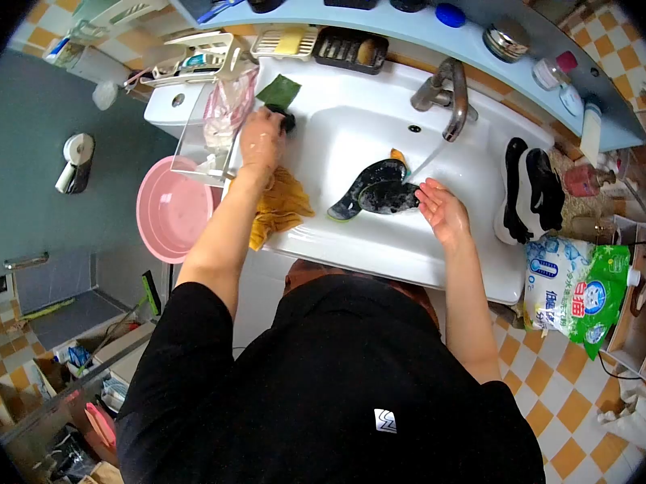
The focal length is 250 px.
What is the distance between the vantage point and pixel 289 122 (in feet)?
1.749

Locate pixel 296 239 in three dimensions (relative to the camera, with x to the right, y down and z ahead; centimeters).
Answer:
(-6.0, -0.5, 55.4)

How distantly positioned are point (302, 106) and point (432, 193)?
36.0 cm

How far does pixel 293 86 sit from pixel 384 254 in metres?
0.463

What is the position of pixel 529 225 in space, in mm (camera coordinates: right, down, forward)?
(425, -36, 379)

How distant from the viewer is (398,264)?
0.552m

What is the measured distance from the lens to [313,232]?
1.875ft

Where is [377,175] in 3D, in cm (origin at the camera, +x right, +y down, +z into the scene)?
(14.7, -18.0, 63.9)

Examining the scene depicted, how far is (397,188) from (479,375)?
504mm

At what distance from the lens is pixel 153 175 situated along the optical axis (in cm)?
81.3

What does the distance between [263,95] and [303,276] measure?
44.8 cm

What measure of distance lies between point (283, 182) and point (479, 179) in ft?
1.614

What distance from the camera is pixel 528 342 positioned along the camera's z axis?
875 millimetres

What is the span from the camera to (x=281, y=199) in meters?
0.535

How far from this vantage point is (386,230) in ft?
1.987

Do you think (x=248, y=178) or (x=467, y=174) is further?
(x=467, y=174)

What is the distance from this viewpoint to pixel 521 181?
16.52 inches

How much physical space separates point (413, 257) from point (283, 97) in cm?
49.3

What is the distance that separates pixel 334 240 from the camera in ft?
1.864

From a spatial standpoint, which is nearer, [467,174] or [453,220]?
[453,220]

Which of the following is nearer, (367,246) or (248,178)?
(248,178)
